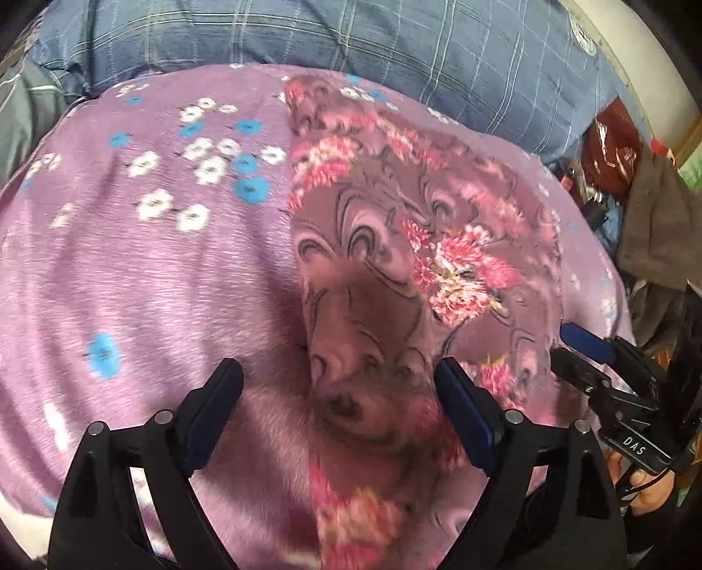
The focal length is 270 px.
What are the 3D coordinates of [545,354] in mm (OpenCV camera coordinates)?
(121, 39, 121)

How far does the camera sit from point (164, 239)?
11.9cm

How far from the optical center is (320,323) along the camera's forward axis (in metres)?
0.10

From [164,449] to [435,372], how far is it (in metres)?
0.10

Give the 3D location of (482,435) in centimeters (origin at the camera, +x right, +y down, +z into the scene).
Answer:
(4.4, 4.6, 6.6)

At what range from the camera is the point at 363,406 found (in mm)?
87

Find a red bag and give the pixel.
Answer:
[614, 148]

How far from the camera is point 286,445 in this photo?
0.344ft

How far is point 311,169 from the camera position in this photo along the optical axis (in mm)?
124

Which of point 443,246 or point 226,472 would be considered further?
point 443,246

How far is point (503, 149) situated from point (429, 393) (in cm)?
41.7

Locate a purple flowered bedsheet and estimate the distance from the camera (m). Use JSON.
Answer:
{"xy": [131, 272], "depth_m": 0.105}

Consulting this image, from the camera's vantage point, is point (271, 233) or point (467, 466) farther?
point (271, 233)

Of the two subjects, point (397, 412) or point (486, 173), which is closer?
point (397, 412)

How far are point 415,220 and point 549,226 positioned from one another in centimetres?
14.0

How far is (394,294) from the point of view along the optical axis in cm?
10.4

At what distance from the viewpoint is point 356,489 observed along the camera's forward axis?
0.08 meters

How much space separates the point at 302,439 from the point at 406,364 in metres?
0.06

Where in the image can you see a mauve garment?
(395, 245)

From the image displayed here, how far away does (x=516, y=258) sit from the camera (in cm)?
14.1
